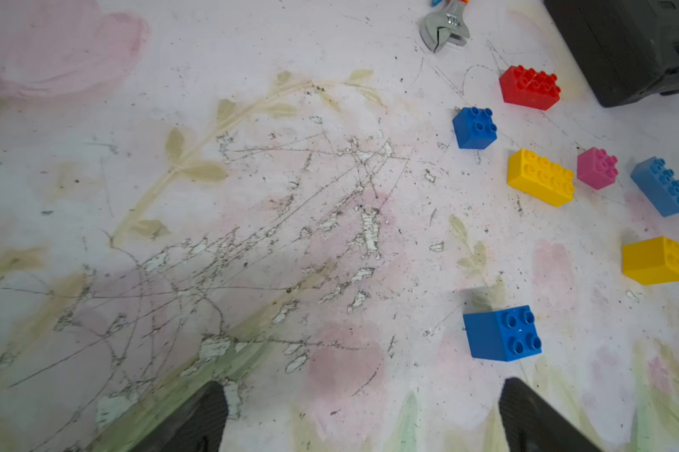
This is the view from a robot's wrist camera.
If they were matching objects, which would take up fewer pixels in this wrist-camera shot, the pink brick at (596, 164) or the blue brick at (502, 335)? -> The pink brick
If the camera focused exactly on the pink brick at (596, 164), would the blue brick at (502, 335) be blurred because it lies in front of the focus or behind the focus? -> In front of the focus
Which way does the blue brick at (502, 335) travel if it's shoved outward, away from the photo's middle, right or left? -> Right
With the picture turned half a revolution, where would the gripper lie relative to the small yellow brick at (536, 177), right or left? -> Right
